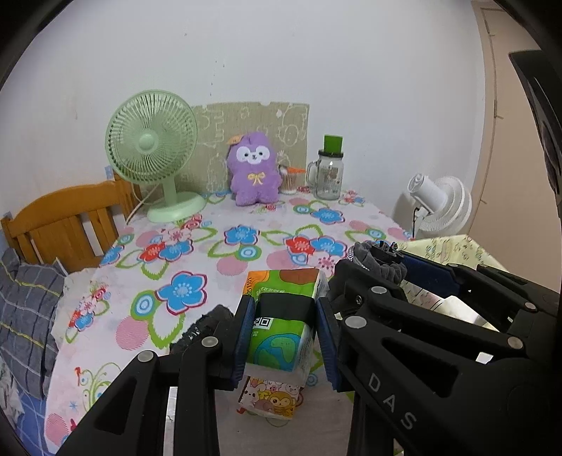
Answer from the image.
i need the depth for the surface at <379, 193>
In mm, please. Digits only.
826
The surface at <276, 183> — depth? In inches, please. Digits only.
23.2
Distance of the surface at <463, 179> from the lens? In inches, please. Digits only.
35.0
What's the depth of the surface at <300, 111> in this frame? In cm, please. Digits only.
62.0
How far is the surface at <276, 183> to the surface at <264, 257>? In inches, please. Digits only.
10.8
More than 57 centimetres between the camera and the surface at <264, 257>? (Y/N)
N
